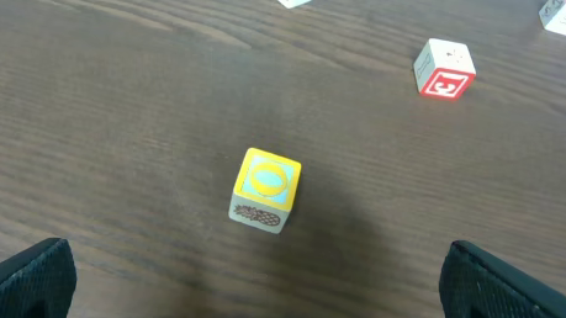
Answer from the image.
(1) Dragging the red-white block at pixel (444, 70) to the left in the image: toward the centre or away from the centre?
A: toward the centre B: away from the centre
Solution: A: toward the centre
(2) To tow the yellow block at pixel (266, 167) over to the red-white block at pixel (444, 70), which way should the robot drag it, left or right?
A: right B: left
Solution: A: right
